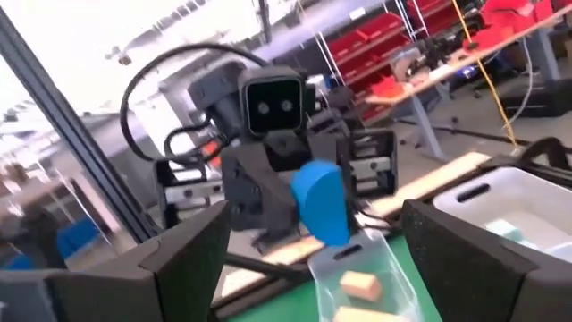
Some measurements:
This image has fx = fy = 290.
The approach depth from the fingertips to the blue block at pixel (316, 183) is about 2.4 centimetres.
